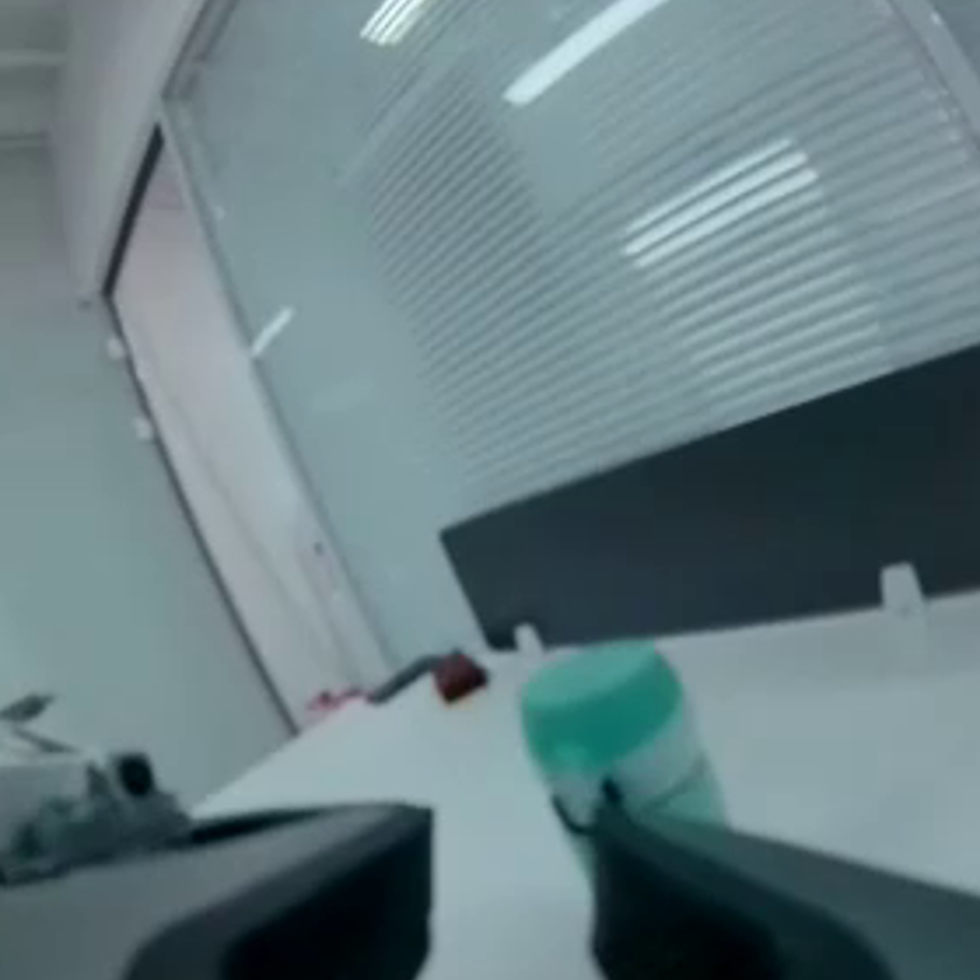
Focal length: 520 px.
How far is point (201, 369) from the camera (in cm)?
200.9
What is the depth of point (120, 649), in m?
1.543
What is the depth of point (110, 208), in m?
1.331
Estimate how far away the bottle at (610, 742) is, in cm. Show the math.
True size ≈ 5.3 cm
Edges: (531, 758), (693, 726)
Apparent size = √((693 − 531)² + (758 − 726)²) = 165 px
Distance from the camera = focal length × true size ÷ apparent size = 520 × 5.3 ÷ 165 = 16.7 cm
